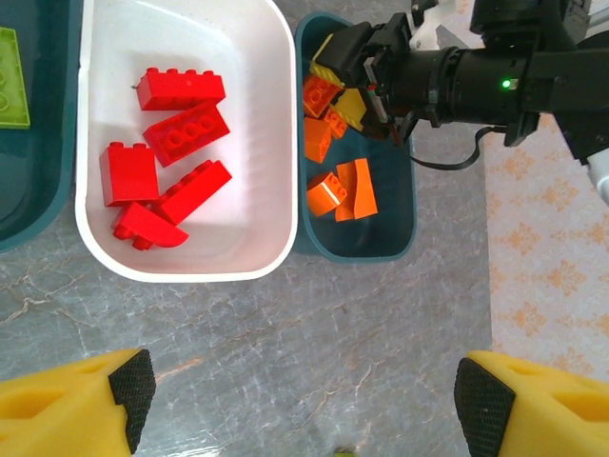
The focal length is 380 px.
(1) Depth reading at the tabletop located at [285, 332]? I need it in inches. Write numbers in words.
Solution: Fifteen inches.
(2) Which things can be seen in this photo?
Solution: Red, orange and green toy bricks, a white tray, dark teal trays, a black robot arm with a gripper, and a grey marbled surface.
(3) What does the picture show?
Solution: It shows a top-down view of a black robotic arm reaching into a tray of orange toy bricks, beside a white tray of red ones.
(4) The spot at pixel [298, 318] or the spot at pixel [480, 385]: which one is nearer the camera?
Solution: The spot at pixel [480, 385].
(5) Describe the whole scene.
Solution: Toy bricks are sorted by colour into trays on a grey marbled surface, with red ones in a white tray and orange ones in a dark teal tray. A black robotic arm reaches into the tray of orange bricks from the upper right. Yellow gripper fingers with dark pads show at the lower left and right, and a floral-patterned surface is visible on the right.
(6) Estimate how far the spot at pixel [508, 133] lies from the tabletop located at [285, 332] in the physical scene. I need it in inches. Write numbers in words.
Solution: Ten inches.
